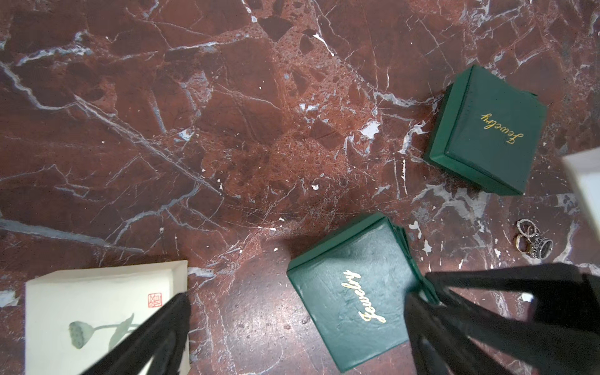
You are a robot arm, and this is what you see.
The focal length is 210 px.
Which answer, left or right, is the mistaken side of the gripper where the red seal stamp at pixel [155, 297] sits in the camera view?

Right

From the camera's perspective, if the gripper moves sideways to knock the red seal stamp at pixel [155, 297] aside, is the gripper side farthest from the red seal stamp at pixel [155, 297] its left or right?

Right

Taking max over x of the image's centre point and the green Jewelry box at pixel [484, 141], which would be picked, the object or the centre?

The object

